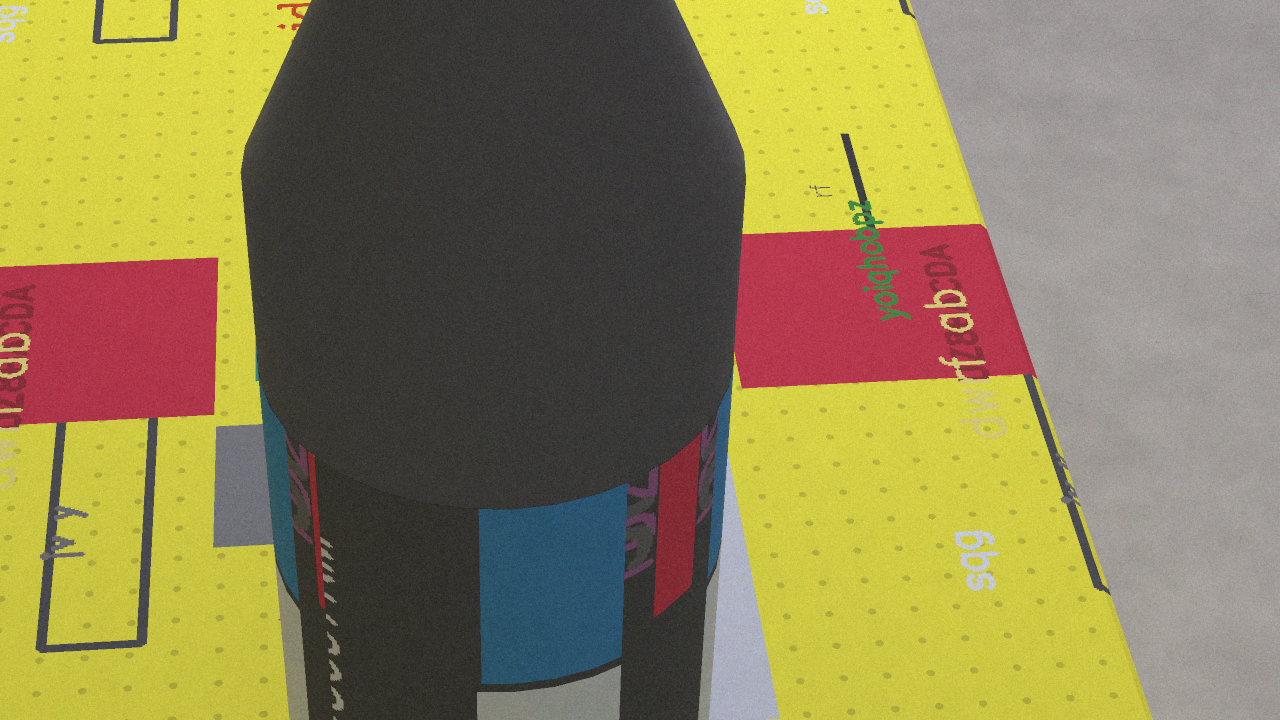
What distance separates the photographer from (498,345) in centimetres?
36.3

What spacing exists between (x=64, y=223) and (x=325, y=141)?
1.084 feet

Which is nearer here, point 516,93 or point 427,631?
point 516,93

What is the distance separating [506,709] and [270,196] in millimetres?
95

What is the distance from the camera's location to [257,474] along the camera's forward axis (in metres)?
0.605

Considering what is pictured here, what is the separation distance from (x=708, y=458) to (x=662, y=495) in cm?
1.3

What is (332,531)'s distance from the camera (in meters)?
0.399

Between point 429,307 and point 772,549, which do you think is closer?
point 429,307

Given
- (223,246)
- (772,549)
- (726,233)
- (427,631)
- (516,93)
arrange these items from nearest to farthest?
(516,93), (726,233), (427,631), (772,549), (223,246)

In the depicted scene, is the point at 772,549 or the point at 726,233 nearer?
the point at 726,233

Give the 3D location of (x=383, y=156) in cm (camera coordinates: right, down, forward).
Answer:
(-3.5, -2.8, 35.6)

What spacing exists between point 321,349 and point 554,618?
59 millimetres

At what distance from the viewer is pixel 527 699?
0.412 m

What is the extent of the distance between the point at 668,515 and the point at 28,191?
1.102 feet

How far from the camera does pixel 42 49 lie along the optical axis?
73.4cm

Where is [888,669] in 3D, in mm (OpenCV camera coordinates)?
(54, 68, 564)

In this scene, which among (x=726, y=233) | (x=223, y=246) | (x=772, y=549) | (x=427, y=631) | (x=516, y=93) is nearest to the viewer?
(x=516, y=93)

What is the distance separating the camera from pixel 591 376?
371mm

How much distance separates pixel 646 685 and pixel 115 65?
367 mm

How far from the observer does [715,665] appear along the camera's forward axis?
1.848 feet

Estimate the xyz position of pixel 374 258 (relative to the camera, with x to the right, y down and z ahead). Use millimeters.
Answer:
(-37, -14, 360)

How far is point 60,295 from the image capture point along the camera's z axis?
2.139 ft

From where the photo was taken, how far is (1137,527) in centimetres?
155.2
